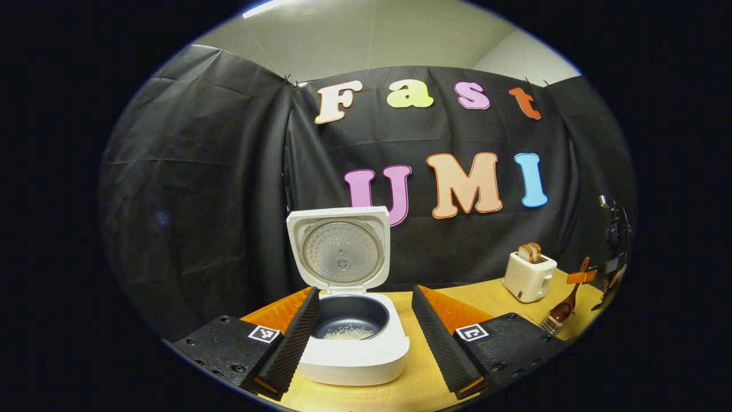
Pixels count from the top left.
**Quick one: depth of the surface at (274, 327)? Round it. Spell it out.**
Seven centimetres

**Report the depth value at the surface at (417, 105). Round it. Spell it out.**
Seventy centimetres

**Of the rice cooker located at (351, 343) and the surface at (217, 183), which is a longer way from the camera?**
The surface at (217, 183)

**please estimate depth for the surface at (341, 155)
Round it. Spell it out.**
Eighty-two centimetres

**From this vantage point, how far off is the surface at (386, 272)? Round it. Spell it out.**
Forty-two centimetres

